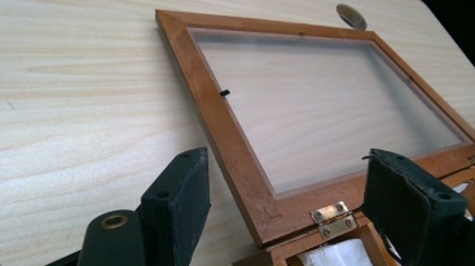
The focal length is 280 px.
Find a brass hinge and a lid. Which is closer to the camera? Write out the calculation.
Brass hinge: at (333, 218), depth ≈ 14.5 cm
Lid: at (311, 97), depth ≈ 26.2 cm
Comparison: 14.5 < 26.2
Closer: brass hinge
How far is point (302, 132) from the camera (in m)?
0.235
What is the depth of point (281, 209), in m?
0.139
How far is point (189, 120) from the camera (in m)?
0.197
